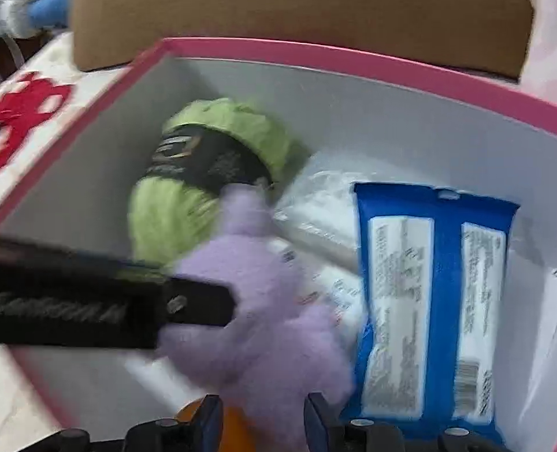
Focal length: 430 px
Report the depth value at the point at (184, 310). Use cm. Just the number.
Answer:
14
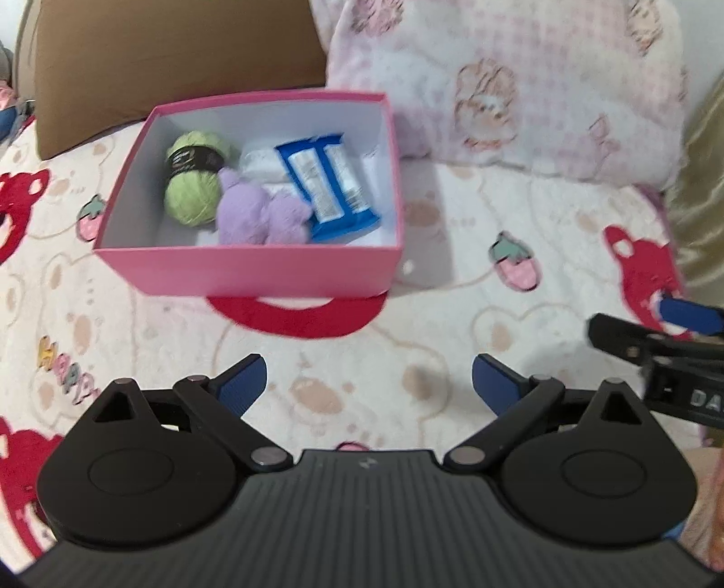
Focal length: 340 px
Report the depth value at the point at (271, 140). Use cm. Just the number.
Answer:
40
